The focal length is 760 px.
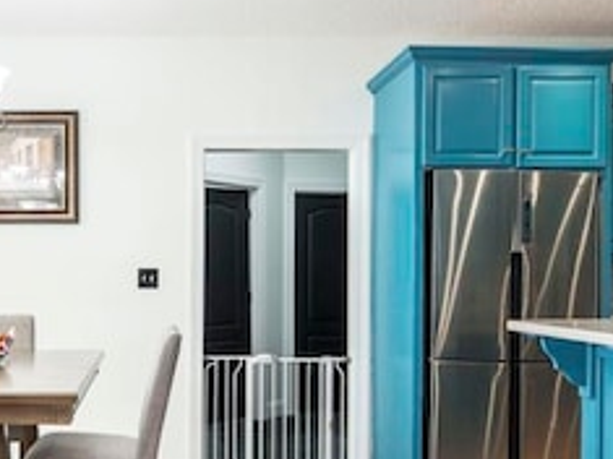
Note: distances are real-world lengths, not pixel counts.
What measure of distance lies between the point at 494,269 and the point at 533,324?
999mm

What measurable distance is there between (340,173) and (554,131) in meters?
2.79

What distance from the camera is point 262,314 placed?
6.49m

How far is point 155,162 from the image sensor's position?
13.8 feet

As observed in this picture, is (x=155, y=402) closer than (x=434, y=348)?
Yes

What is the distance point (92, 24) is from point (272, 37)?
1.01 m

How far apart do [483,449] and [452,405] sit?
0.83ft

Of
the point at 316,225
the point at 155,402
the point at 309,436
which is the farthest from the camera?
the point at 316,225

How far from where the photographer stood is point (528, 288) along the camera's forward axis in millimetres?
3900

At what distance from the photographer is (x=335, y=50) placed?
4.46 m

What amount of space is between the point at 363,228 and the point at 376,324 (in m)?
0.54

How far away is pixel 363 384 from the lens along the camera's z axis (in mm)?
4417

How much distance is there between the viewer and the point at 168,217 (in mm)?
4207

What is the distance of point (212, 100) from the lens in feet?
14.1

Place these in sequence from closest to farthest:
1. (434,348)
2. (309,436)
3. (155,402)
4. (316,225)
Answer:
1. (155,402)
2. (434,348)
3. (309,436)
4. (316,225)

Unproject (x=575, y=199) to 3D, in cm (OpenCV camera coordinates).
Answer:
(121, -13, 396)

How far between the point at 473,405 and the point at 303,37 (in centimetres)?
215

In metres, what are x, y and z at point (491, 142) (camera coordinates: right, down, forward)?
(0.84, -0.41, 3.93)

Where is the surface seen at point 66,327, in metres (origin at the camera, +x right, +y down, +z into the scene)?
(-1.34, 0.55, 4.05)

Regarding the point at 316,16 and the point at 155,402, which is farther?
the point at 316,16

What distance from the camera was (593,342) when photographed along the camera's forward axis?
2586 mm

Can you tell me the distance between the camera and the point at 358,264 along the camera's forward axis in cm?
443

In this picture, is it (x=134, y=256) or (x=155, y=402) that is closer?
(x=155, y=402)
